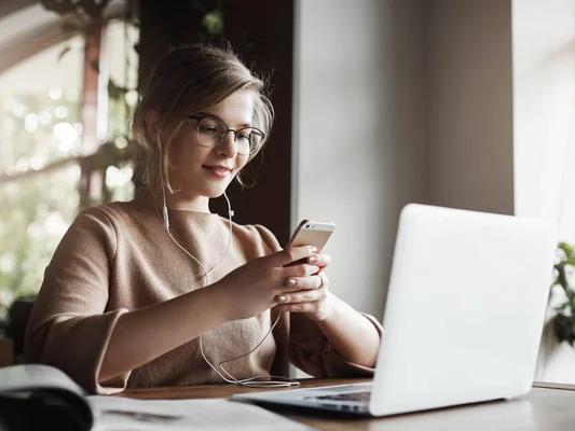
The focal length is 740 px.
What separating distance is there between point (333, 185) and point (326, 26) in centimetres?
56

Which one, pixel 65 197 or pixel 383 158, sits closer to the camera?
pixel 383 158

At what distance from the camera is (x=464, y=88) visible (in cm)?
265

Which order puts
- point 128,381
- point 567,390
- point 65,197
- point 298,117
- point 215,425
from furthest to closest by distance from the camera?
point 65,197 > point 298,117 > point 128,381 > point 567,390 > point 215,425

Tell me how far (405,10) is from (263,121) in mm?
1420

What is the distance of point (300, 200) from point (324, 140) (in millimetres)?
230

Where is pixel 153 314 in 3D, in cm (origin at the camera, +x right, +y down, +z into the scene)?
(-20, 15, 109)

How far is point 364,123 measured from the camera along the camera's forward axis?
262 centimetres

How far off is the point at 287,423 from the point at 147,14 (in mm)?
2566

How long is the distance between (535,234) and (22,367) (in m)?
0.63

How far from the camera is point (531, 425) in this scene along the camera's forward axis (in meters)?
0.80

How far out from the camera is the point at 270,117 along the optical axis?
5.32 ft

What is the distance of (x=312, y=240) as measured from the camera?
1054 millimetres

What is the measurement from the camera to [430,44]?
2787 mm

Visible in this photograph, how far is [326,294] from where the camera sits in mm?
1225

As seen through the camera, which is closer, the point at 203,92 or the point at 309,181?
the point at 203,92

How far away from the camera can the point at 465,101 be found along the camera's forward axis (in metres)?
2.64

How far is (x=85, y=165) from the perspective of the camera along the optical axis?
3.17 meters

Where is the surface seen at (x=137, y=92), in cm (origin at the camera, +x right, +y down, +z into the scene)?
(-61, -50, 301)

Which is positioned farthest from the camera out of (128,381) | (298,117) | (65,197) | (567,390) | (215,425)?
(65,197)

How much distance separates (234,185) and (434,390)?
6.22 ft

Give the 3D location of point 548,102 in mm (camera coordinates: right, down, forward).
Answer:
(880, -380, 2482)

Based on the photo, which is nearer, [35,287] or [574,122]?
[574,122]
